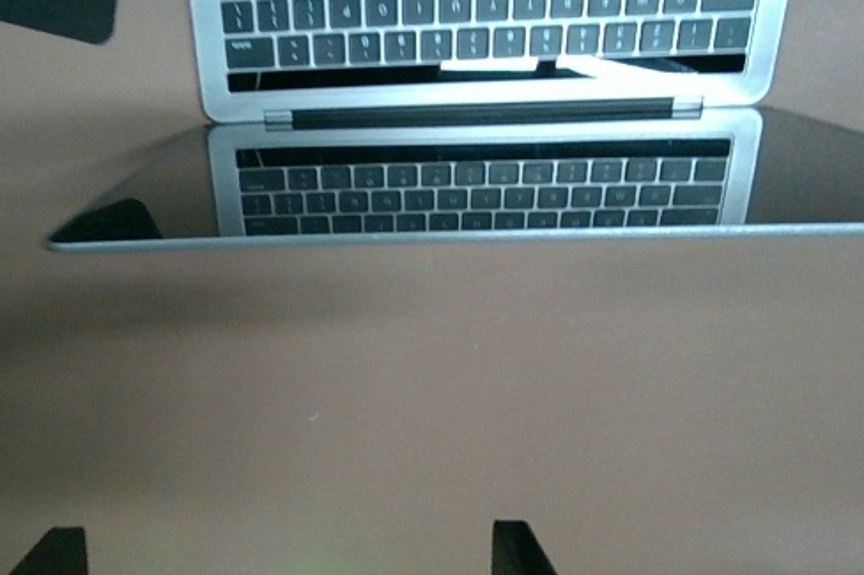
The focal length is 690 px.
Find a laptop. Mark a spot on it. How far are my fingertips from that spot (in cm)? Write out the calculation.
Where the fingertips would meet: at (293, 539), depth ≈ 16.4 cm
Laptop: at (510, 41), depth ≈ 35.6 cm
Ahead = object depth - fingertip depth = 35.6 - 16.4 = 19.2 cm
Right of the fingertips ≈ 10.1 cm
Down from the fingertips ≈ -18.7 cm
Total distance = √(ahead² + right² + down²) = √(19.2² + 10.1² + (-18.7)²) = 28.6 cm
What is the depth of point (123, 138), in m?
0.396
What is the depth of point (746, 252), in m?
0.403
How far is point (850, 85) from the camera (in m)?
0.362
